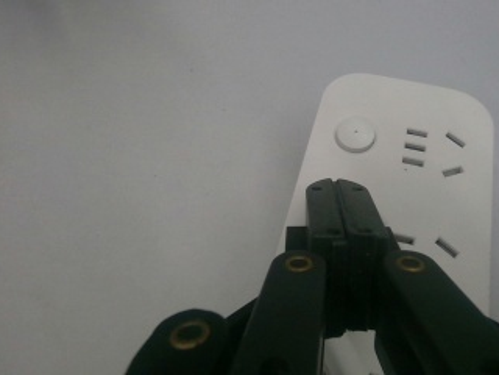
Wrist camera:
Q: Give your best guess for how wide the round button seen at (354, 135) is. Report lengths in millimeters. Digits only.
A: 14
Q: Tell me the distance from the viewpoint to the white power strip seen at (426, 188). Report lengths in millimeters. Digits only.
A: 118
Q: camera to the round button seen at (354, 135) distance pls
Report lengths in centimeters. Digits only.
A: 12.5
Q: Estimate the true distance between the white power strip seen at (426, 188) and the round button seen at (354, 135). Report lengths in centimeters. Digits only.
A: 3.2
